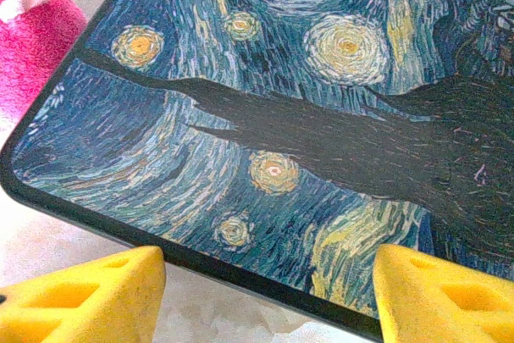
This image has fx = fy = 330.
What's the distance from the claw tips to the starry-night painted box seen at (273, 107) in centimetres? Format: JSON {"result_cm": 4.8}
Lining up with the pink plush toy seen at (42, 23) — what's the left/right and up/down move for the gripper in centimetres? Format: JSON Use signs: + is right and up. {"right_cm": -9.9, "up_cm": 5.5}
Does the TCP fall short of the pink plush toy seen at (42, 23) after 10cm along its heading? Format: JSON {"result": false}
